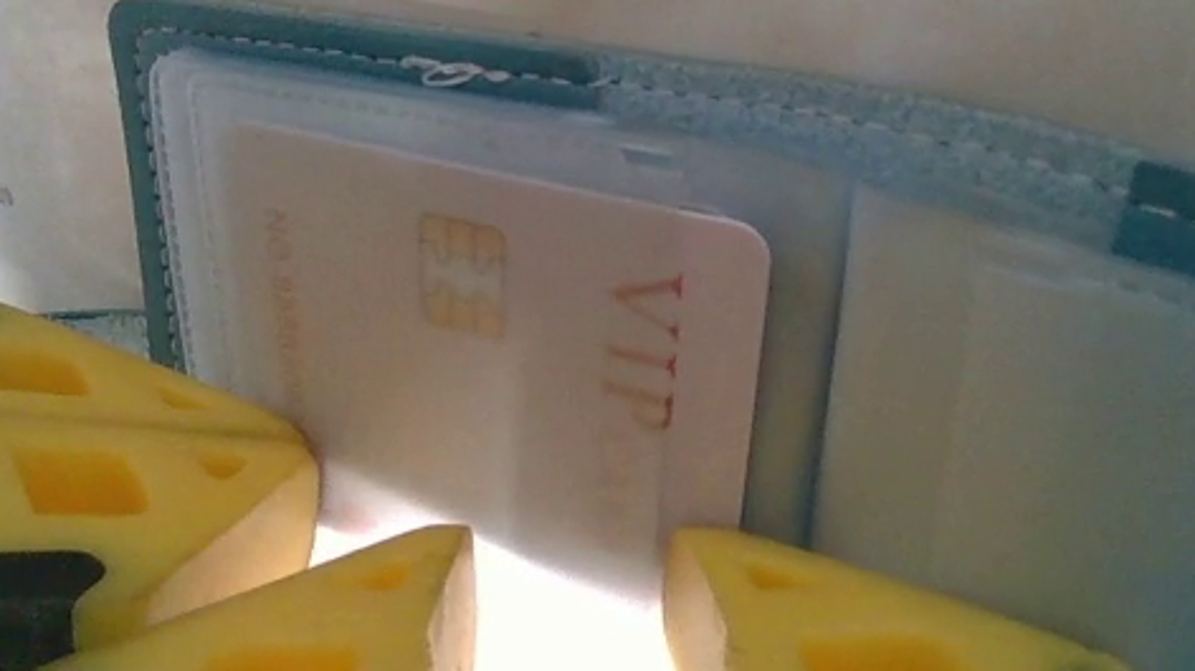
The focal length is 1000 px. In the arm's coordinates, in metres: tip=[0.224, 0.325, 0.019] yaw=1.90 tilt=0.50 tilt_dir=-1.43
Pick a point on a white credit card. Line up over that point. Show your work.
White credit card: at (510, 355)
Where the gripper would land: (590, 560)
Offset right in the image ≈ -0.008 m
Offset up in the image ≈ 0.020 m
Image right, in the arm's axes = (cos(yaw), sin(yaw)) = (cos(1.90), sin(1.90)) = (-0.323, 0.946)
Image up, in the arm's axes = (-sin(yaw), cos(yaw)) = (-0.946, -0.323)
Move = offset right * image right + offset up * image up = -0.008 * (-0.323, 0.946) + 0.020 * (-0.946, -0.323) = (-0.016, -0.014) m
New position = tip + move = (0.224, 0.325) + (-0.016, -0.014) = (0.208, 0.311) m
Length of the move = sqrt((-0.016)^2 + (-0.014)^2) = 0.021 m
Lined up before moving (within 0.02 m)? 0.021 >= 0.02, so no
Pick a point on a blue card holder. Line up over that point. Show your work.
Blue card holder: at (1072, 368)
Where the gripper would land: (590, 560)
Offset right in the image ≈ 0.037 m
Offset up in the image ≈ 0.029 m
Image right, in the arm's axes = (cos(yaw), sin(yaw)) = (cos(1.90), sin(1.90)) = (-0.323, 0.946)
Image up, in the arm's axes = (-sin(yaw), cos(yaw)) = (-0.946, -0.323)
Move = offset right * image right + offset up * image up = 0.037 * (-0.323, 0.946) + 0.029 * (-0.946, -0.323) = (-0.039, 0.026) m
New position = tip + move = (0.224, 0.325) + (-0.039, 0.026) = (0.185, 0.351) m
Length of the move = sqrt((-0.039)^2 + 0.026^2) = 0.047 m
Lined up before moving (within 0.02 m)? 0.047 >= 0.02, so no
